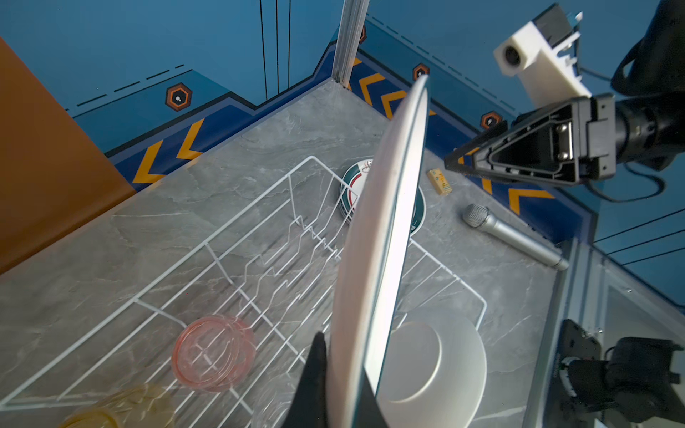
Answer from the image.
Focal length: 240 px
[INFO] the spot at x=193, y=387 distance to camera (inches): 9.1
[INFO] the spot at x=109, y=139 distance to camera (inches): 14.2
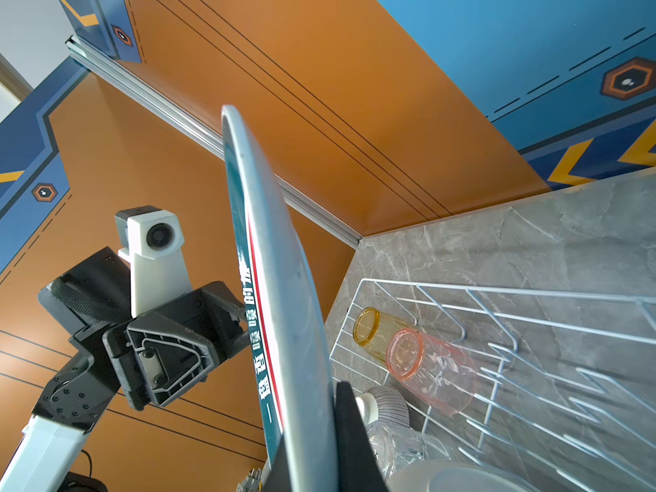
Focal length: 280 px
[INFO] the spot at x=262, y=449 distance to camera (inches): 32.0
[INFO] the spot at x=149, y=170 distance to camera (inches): 30.0
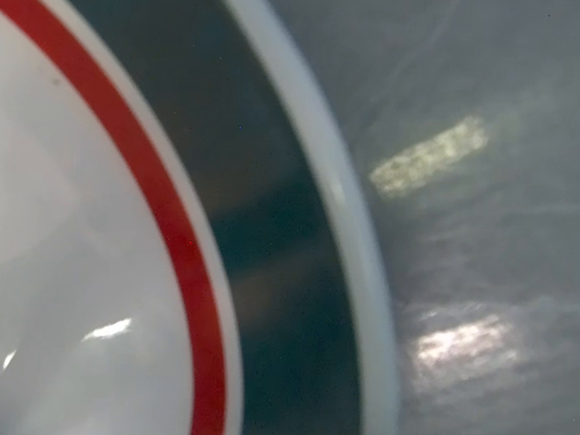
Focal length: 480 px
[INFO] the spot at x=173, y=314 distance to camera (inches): 2.9
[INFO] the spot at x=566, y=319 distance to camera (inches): 3.7
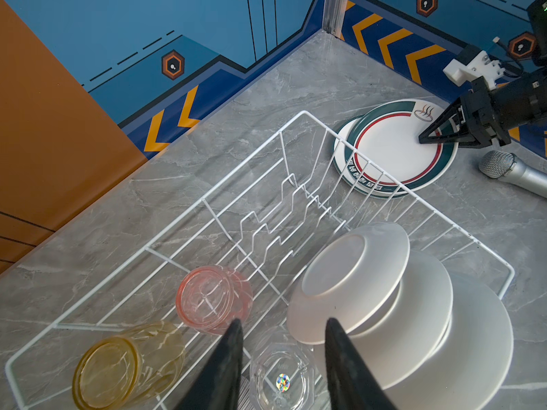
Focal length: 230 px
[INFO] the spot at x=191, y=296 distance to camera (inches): 10.3
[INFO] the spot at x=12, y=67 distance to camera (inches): 11.2
